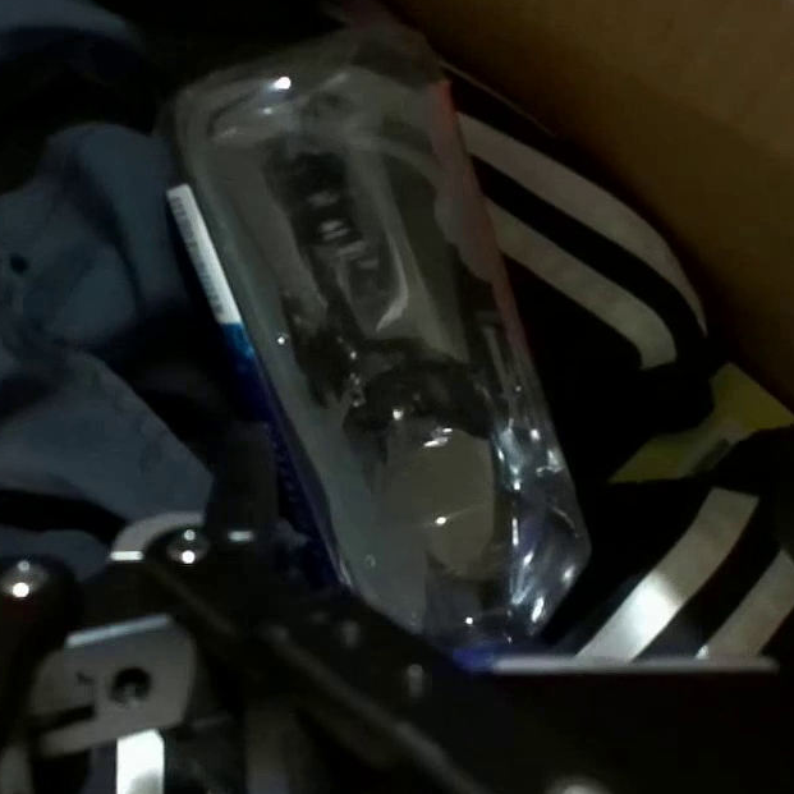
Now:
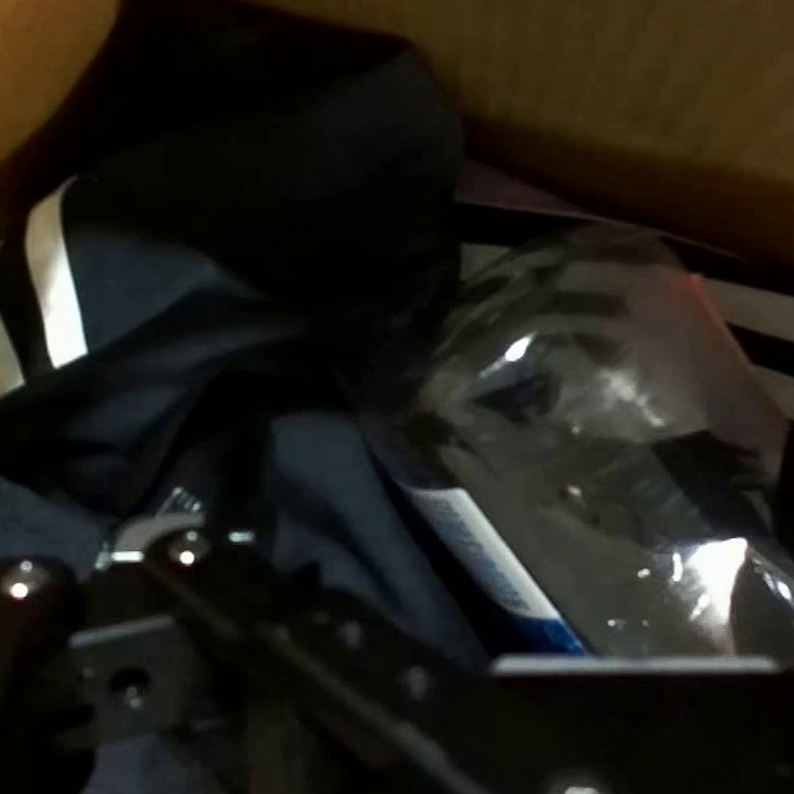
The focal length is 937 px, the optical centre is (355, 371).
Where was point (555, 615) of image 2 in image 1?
[234, 316]
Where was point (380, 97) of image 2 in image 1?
out of view
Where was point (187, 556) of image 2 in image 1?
on the gripper
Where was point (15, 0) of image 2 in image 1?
out of view
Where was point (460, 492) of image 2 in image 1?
[187, 191]
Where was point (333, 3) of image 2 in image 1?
out of view
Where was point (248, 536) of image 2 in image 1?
on the gripper
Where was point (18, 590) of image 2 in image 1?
on the gripper
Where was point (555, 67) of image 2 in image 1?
out of view
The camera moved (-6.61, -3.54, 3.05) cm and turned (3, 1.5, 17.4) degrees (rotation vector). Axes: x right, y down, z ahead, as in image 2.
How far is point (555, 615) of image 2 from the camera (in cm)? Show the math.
Match in image 1: (234, 316)
Lens distortion: small
Without the rotation = (234, 316) rotated by (-3, -1.5, -17.4) degrees = (206, 407)
Disparity in x = 206 - 555 = -349 px
Pixels from centre = 206 - 355 = -149 px
Depth = (focal length * move right - pixels from centre * move ahead) / disparity = (937 * (-6.61) - (-149) * 3.05) / (-349) = (-6193.57 - (-454.45)) / (-349) = -5739.12 / (-349) = 16.4 cm
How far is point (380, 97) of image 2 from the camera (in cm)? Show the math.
Match in image 1: out of view, so can't triangulate
Depth by eye: about 19.6 cm
